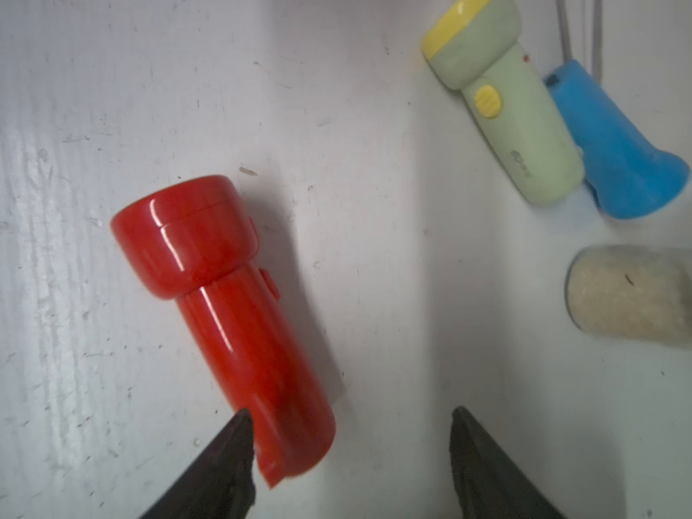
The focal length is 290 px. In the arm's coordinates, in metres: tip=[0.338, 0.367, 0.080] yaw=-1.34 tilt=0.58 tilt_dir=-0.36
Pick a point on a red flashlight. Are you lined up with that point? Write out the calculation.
Red flashlight: at (187, 236)
Spot straight below the gripper: (313, 358)
Offset right in the image ~ -0.053 m
Offset up in the image ~ 0.057 m
Image right, in the arm's axes = (cos(yaw), sin(yaw)) = (cos(-1.34), sin(-1.34)) = (0.229, -0.973)
Image up, in the arm's axes = (-sin(yaw), cos(yaw)) = (0.973, 0.229)
Move = offset right * image right + offset up * image up = -0.053 * (0.229, -0.973) + 0.057 * (0.973, 0.229) = (0.043, 0.065) m
New position = tip + move = (0.338, 0.367) + (0.043, 0.065) = (0.381, 0.432) m
Length of the move = sqrt(0.043**2 + 0.065**2) = 0.078 m
Lined up (within 0.02 m)? 0.078 >= 0.02, so no
